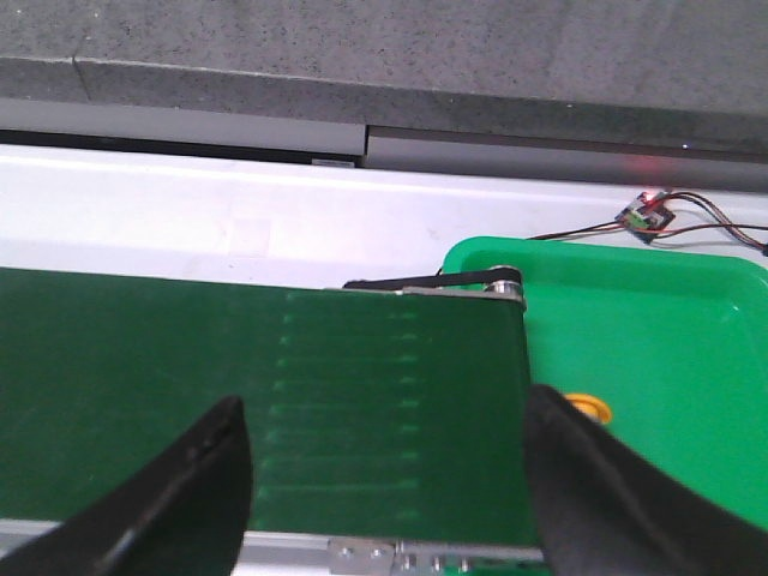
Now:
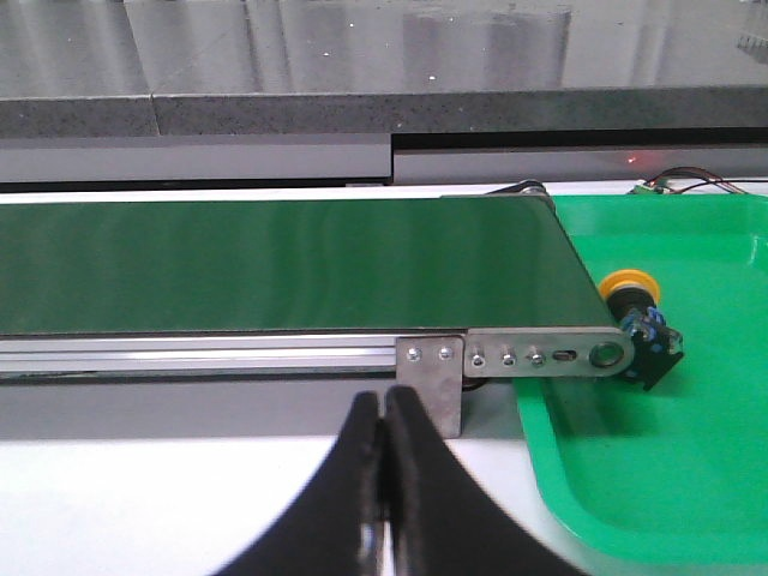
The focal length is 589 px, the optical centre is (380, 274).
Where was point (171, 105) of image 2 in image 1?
[98, 71]
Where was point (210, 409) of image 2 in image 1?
hidden
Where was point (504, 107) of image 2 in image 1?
[499, 111]
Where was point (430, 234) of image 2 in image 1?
[382, 366]
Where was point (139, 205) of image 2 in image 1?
[62, 280]
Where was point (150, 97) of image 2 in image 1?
[72, 62]
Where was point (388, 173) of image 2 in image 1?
[360, 152]
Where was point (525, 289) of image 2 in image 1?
[467, 482]
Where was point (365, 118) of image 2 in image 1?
[335, 105]
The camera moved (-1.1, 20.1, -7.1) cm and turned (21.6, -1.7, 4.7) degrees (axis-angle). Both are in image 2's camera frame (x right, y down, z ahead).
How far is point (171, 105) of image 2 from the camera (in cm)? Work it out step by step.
In image 1: (98, 71)
Lens distortion: small
Without the rotation = (98, 71) rotated by (-21.6, 1.7, -4.7) degrees = (126, 323)
Parallax in y = 323 − 105 = 218 px
Pixels from centre = 323 − 274 = 49 px
Depth = (focal length × move down − pixels from centre × move ahead) / parallax = (589 × 20.1 − 49 × (-7.1)) / 218 = (11838.9 − (-347.9)) / 218 = 12186.8 / 218 = 55.9 cm
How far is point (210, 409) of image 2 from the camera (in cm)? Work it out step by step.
In image 1: hidden, so can't triangulate
Estimated depth ≈ 34.5 cm
